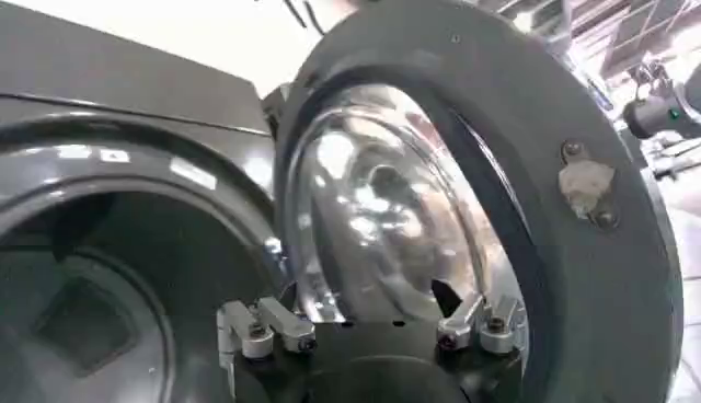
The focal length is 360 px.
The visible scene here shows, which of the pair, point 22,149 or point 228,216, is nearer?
point 22,149

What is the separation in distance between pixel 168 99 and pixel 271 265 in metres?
0.32

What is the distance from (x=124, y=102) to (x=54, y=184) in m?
0.15

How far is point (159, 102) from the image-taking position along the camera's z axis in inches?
21.99

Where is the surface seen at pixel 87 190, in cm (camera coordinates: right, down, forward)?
(-33.6, -2.1, 45.6)

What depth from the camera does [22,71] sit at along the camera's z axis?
1.396ft

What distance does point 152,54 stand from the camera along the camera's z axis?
585 millimetres

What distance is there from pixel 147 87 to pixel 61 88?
0.12 m

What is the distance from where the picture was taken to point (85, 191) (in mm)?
455

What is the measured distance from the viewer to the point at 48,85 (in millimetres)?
441

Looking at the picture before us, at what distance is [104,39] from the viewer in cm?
52.6

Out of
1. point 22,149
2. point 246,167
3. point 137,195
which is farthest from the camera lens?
point 246,167

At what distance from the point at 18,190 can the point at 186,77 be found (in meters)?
0.32

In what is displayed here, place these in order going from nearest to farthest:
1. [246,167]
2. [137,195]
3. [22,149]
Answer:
[22,149], [137,195], [246,167]

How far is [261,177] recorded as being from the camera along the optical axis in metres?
0.68

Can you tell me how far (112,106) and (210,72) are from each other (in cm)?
22.5

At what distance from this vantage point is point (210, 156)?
0.61 m

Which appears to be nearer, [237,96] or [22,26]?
[22,26]

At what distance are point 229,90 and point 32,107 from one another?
0.33m

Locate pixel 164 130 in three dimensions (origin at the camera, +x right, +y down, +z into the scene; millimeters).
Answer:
(-284, -115, 548)

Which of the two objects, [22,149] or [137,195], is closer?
[22,149]

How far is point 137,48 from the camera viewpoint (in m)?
0.56

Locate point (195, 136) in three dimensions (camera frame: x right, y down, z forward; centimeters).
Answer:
(-25.6, -11.5, 59.2)
